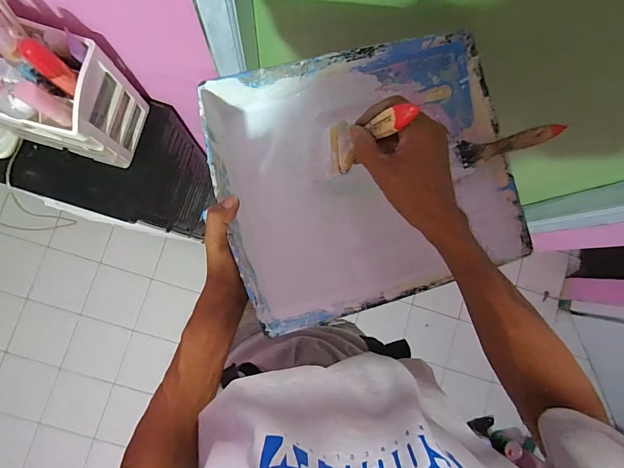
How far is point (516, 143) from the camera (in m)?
0.428
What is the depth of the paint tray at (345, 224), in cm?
44.1
